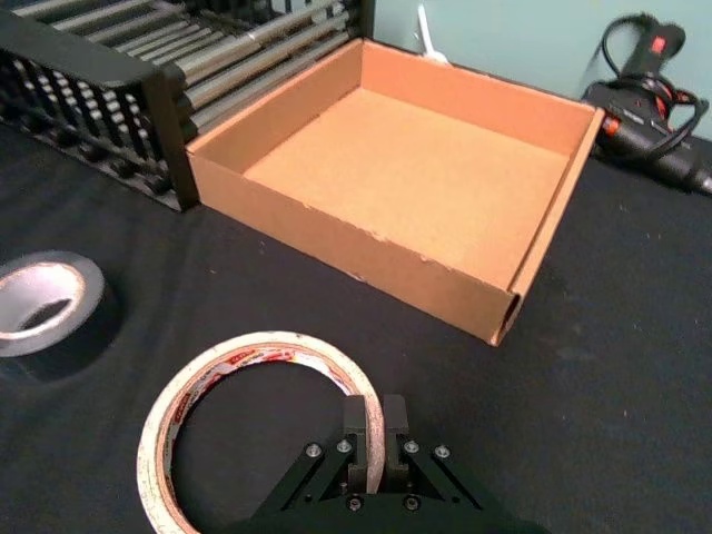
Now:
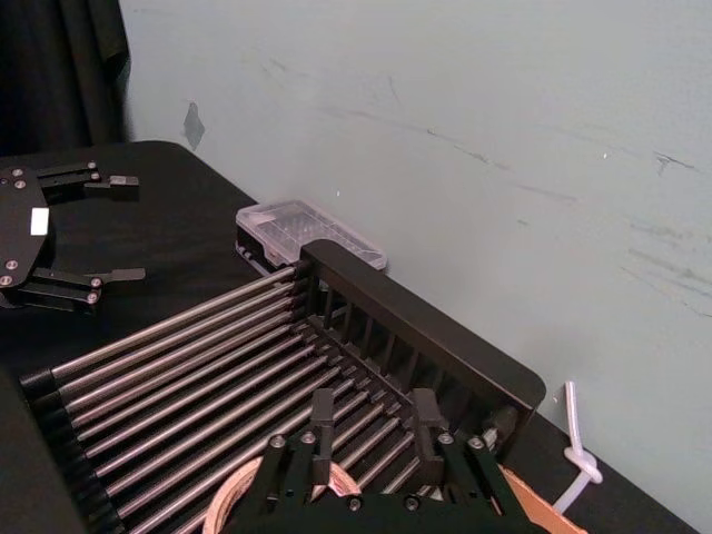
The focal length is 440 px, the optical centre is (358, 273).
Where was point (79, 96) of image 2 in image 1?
out of view
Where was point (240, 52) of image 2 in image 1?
out of view
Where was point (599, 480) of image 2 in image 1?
[446, 63]
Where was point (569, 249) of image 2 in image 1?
out of view
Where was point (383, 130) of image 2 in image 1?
out of view
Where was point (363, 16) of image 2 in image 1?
out of view
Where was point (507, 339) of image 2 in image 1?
out of view
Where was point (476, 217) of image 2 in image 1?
out of view
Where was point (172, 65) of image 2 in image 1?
out of view
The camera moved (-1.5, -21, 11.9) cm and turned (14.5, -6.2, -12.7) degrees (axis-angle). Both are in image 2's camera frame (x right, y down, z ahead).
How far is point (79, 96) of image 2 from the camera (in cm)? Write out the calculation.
In image 1: out of view, so can't triangulate
Depth ≈ 79.2 cm
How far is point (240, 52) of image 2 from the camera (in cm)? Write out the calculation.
In image 1: out of view, so can't triangulate
Depth ≈ 54.0 cm
